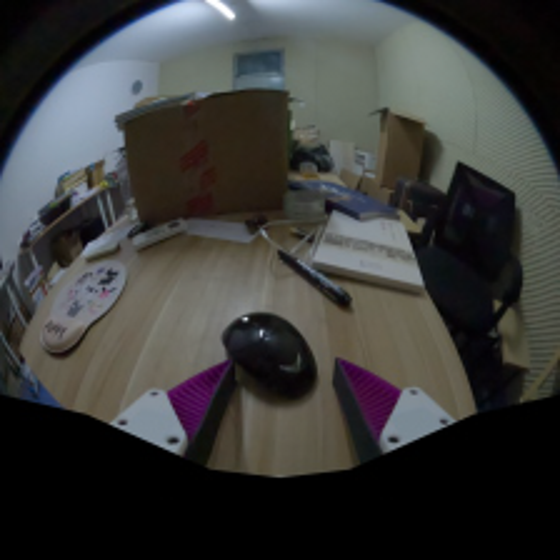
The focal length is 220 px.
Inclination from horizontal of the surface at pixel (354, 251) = 3°
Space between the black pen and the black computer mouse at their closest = 91 millimetres
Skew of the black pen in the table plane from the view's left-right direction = 55°
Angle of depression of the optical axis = 38°
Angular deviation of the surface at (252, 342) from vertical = 66°
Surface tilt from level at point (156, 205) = 88°
